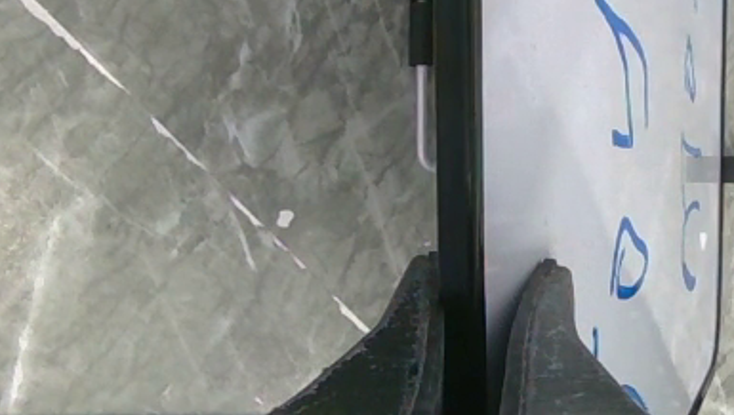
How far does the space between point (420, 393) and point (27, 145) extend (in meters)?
0.256

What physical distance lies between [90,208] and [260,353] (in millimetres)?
83

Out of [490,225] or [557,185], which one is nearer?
[490,225]

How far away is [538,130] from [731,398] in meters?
0.335

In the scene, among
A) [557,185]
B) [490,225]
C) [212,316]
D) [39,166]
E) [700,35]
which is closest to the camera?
[490,225]

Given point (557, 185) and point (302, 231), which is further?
point (302, 231)

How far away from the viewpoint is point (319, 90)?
0.335 meters

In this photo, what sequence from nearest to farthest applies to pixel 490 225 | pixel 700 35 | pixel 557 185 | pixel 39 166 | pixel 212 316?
pixel 490 225
pixel 557 185
pixel 700 35
pixel 39 166
pixel 212 316

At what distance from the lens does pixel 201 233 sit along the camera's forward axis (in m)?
0.329

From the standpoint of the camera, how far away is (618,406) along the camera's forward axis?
82 millimetres

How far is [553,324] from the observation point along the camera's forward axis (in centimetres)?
10.9

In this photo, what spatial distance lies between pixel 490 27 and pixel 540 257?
42mm

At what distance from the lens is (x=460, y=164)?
116 millimetres

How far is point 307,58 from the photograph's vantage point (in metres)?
0.333

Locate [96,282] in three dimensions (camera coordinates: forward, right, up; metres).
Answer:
(0.321, -0.095, -0.027)

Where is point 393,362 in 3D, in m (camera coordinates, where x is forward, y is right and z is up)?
(0.097, 0.003, -0.018)

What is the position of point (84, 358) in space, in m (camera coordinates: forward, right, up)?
(0.323, -0.099, -0.055)

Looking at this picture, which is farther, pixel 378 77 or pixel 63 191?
pixel 378 77

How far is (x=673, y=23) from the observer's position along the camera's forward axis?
0.766 feet

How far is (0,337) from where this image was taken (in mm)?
315

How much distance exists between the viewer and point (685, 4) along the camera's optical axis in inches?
9.80

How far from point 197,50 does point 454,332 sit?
0.775ft
